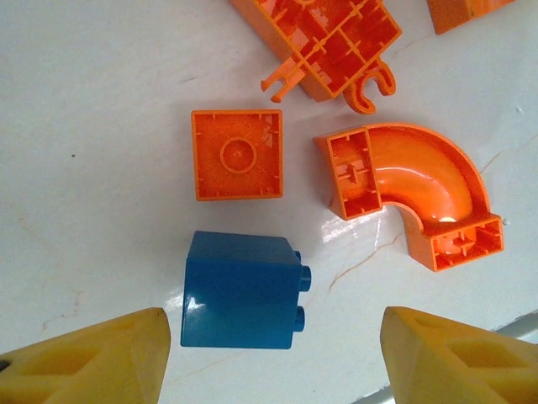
With only leftward moves allowed in the camera's view, which of the curved orange arch seen at 420,189 or the blue brick seen at 239,290 should be moved to close the gap between them?
=> The curved orange arch
Counting items across the picture from one side, which side, left or right, should you count from for the curved orange arch seen at 420,189 to be counted before the square orange brick seen at 237,153?
=> Right
